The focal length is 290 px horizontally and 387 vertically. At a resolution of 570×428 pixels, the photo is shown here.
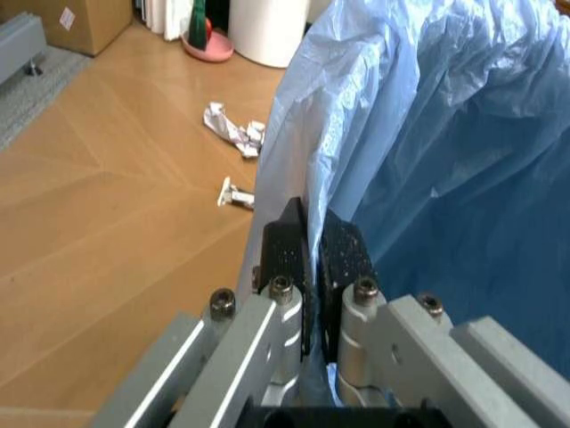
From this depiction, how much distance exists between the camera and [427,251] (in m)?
0.223

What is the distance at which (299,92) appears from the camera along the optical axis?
0.473 ft

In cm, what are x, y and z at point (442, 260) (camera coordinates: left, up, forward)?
(-12.2, -2.6, 22.1)

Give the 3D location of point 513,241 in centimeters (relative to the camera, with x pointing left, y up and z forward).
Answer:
(-15.4, -1.3, 19.1)

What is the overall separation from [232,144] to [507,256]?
0.734 meters

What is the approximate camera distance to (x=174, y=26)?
1.143 m

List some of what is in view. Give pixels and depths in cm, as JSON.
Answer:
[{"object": "small wrapper", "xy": [235, 195], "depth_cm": 67.9}, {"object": "crinkly light blue bag", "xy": [445, 178], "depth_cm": 19.6}]

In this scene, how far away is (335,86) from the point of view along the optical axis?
0.399ft

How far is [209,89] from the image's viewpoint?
1.010 metres

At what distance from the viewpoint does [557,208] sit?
6.68 inches

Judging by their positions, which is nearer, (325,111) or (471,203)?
(325,111)

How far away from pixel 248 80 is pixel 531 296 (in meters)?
1.084

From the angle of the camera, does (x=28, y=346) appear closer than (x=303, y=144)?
No

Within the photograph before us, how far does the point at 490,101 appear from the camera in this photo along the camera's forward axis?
0.540 ft

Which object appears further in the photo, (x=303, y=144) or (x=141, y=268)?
(x=141, y=268)

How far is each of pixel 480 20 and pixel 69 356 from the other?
0.550 metres

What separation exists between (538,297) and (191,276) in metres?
0.503

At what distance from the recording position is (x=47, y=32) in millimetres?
883
